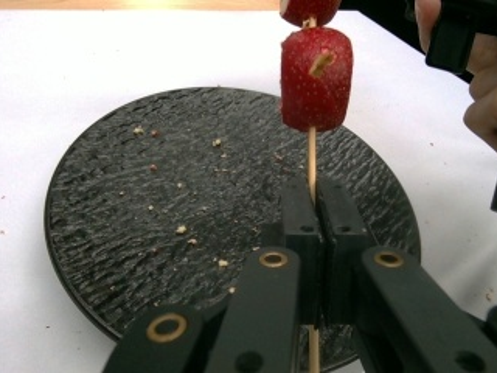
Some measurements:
Looking at the strawberry at (316,48), how wide is it? Roughly is fine.
approx. 19 mm
Which of these two is further from the camera: the round black textured plate at (184,162), the strawberry at (316,48)?
the round black textured plate
What's the end-to-end length of the strawberry at (316,48)? Roughly is fine.
approx. 28 mm
From the strawberry at (316,48), how far is the round black textured plate at (184,162)? Roughly is fine.
approx. 145 mm
